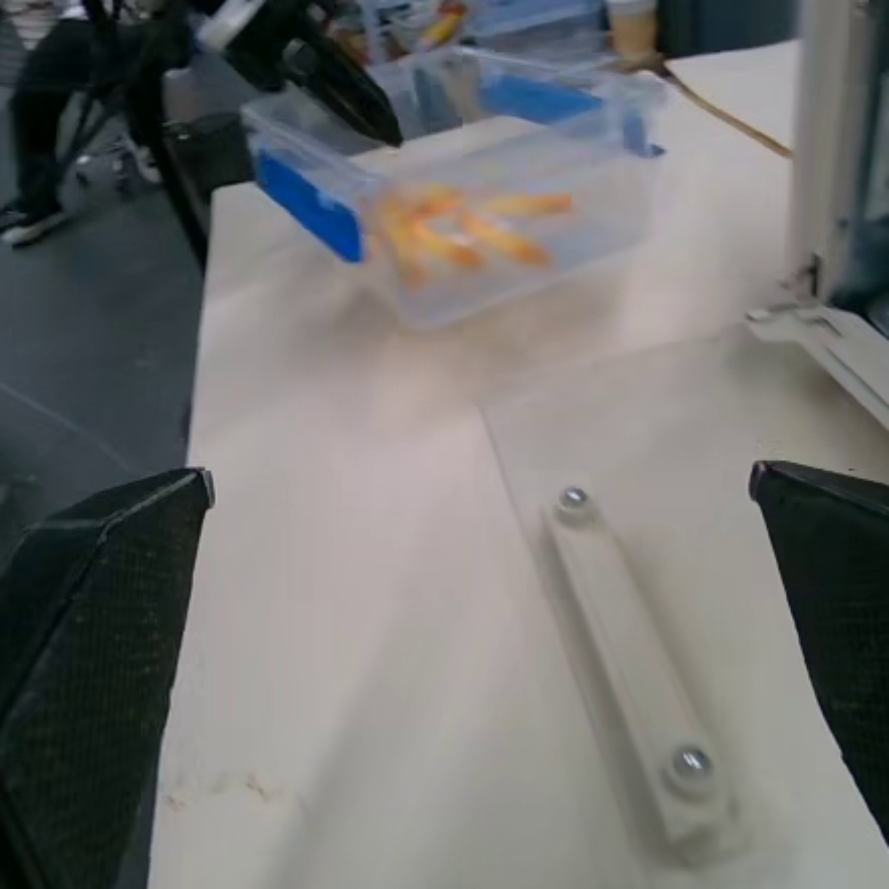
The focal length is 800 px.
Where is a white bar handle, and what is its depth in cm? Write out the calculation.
Location: (624, 690)
Edges: (578, 490), (713, 854)
Size in pixels = √((713 − 578)² + (854 − 490)²) = 388 px
True size ≈ 12.3 cm
Depth = focal length × true size / size in pixels = 800 × 12.3 / 388 = 25.4 cm
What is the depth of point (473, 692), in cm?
25.4
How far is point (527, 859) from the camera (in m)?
0.211
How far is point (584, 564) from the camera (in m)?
0.273
